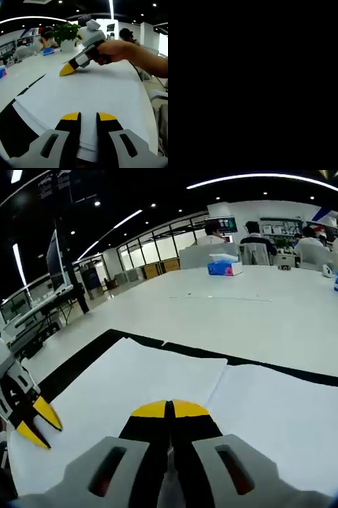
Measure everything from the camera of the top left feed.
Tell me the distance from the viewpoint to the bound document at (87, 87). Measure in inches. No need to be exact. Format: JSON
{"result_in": 7}

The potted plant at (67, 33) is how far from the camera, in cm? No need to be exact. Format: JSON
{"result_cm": 52}

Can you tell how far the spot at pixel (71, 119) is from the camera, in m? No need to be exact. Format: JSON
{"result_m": 0.09}

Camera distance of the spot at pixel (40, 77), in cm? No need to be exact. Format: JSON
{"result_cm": 25}

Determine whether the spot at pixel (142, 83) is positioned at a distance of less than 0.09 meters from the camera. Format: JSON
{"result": false}

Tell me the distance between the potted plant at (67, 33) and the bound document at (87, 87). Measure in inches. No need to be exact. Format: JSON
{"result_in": 23}

